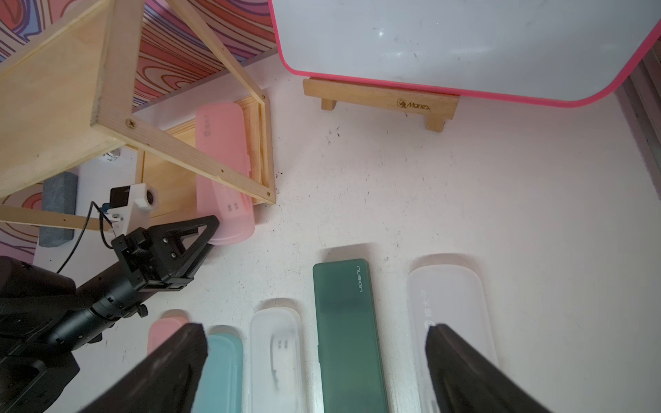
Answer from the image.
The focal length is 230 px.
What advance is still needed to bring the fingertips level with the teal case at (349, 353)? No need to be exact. Roughly 0.10 m.
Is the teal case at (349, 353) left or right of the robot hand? Right.
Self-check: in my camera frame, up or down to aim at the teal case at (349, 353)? Down.
